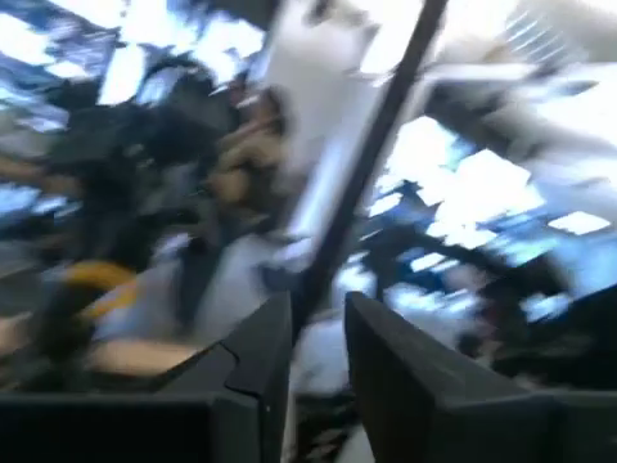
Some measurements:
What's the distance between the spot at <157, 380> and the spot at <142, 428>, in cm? About 74.1 centimeters.
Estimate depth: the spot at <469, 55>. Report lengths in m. It's 3.200 meters away.
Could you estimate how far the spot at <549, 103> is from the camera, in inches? 138.8 inches or so.
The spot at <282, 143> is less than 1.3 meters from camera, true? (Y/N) N
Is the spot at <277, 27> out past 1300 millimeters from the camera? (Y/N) Y
